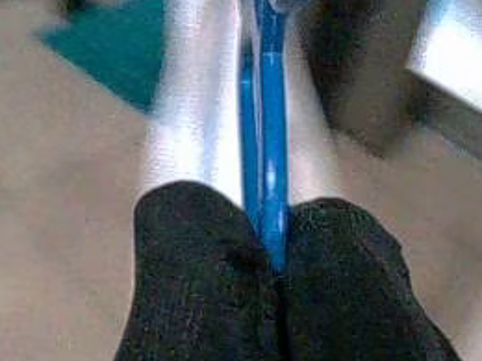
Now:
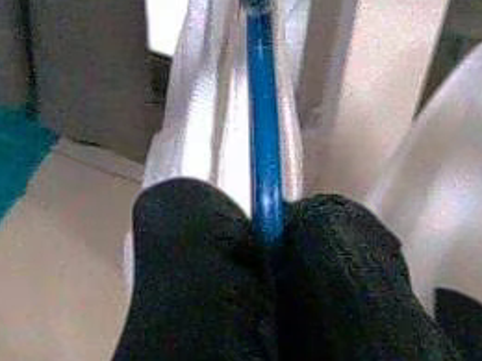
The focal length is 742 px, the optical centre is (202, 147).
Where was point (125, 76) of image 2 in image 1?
[385, 69]
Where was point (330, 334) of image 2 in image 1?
on the gripper
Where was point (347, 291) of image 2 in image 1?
on the gripper
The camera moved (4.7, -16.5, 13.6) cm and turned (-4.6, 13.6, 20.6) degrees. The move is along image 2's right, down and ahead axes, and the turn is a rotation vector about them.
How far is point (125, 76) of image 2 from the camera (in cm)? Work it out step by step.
Same point in image 1: (385, 69)
Lens distortion: small
Corrected for the turn = (385, 69) rotated by (4.6, -13.6, -20.6) degrees = (161, -16)
Parallax in y = -16 - 76 = -92 px
Pixels from centre = -16 - 147 = -163 px
Depth = (focal length * move down - pixels from centre * move ahead) / parallax = (742 * (-16.5) - (-163) * 13.6) / (-92) = (-12243 - (-2216.8)) / (-92) = -10026.2 / (-92) = 109.0 cm
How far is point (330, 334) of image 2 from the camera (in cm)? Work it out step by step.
Same point in image 1: it moves with the camera, so can't triangulate
Depth by eye ~ 6.6 cm
